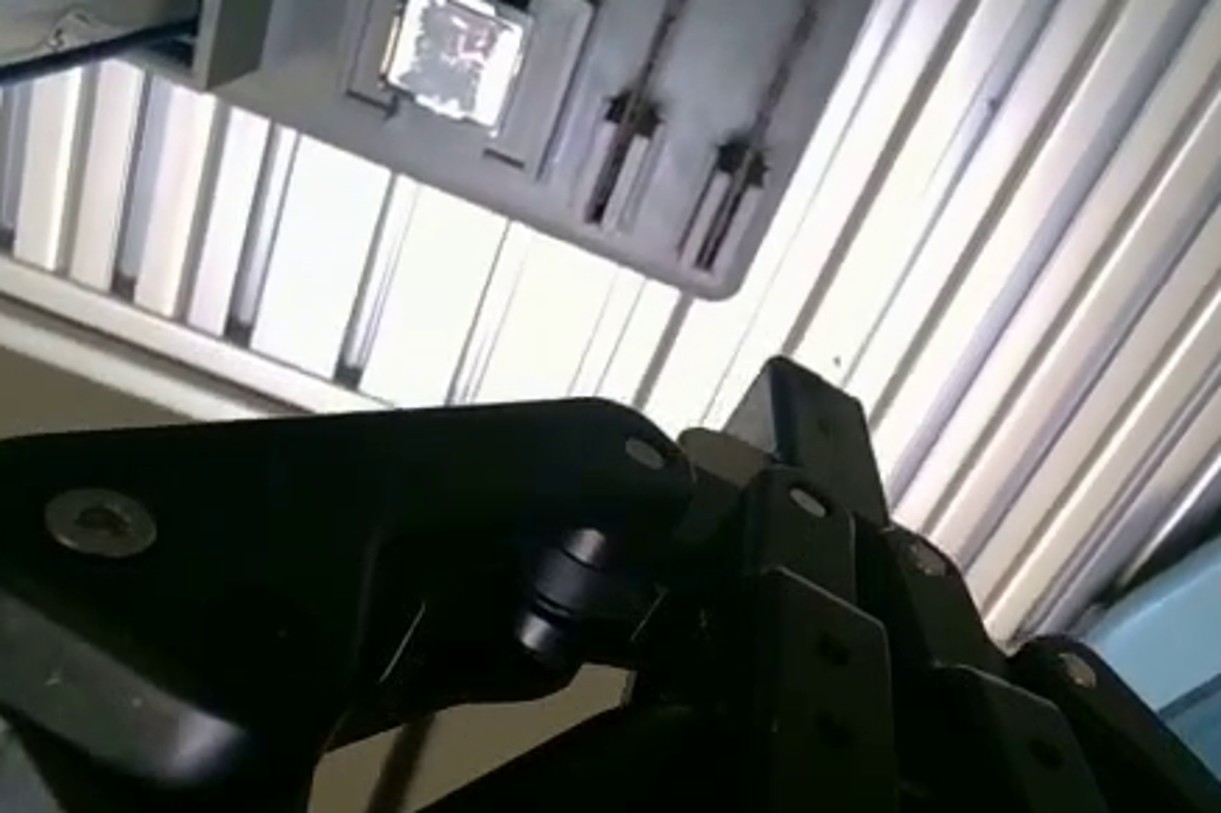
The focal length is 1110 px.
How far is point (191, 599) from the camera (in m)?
0.07
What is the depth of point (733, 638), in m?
0.09
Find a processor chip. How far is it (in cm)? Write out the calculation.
Pixel: (459, 43)
Endpoints: (394, 31), (516, 72)
Size in the image = √((516 − 394)² + (72 − 31)²) = 129 px
Physical size ≈ 3.6 cm
Depth = focal length × physical size ÷ size in the image = 1110 × 3.6 ÷ 129 = 31.0 cm
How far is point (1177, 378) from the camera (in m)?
0.39
